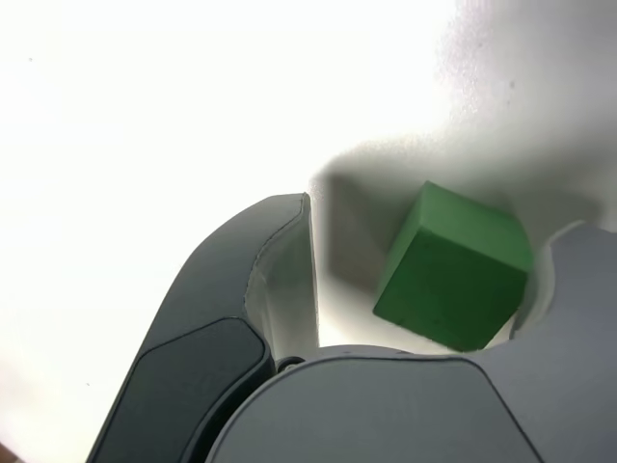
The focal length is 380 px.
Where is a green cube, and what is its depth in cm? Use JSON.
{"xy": [453, 270], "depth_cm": 11.7}
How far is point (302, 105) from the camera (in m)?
0.149
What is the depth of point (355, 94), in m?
0.141
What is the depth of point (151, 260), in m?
0.220
